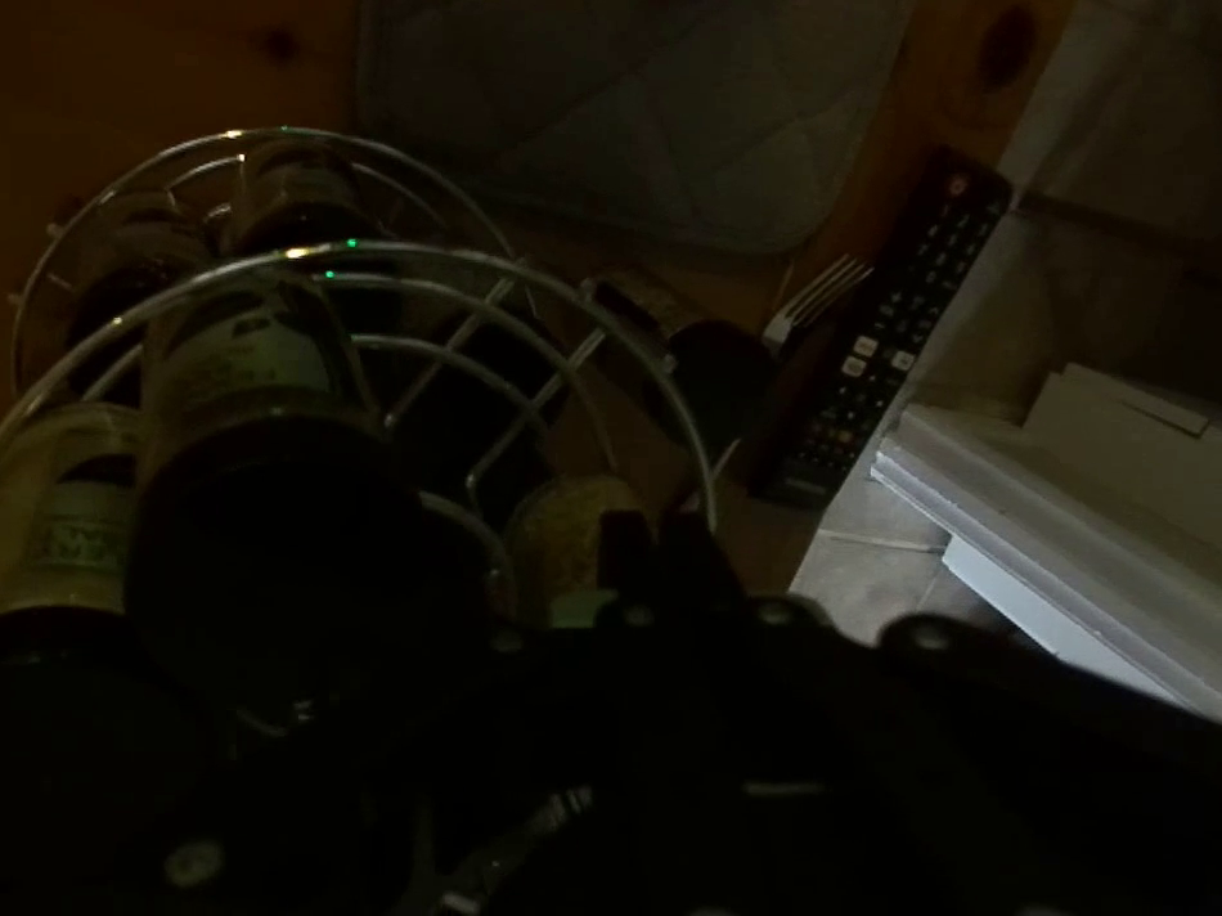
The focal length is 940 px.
Pushing the fork at <840, 277> to the dark round cap at <46, 746> moves it, in depth from the camera, closer
the on-screen vertical direction for getting the dark round cap at <46, 746> to the fork at <840, 277> is up
To place the fork at <840, 277> at the dark round cap at <46, 746>, the robot would have to move it horizontally to the left in the image.
Pushing the dark round cap at <46, 746> to the black remote at <955, 210> moves it, in depth from the camera, farther
Moving the dark round cap at <46, 746> over to the black remote at <955, 210> requires a horizontal shift in the frame to the right.
Along the image's vertical axis, the dark round cap at <46, 746> is displaced from the black remote at <955, 210> in this direction: down.
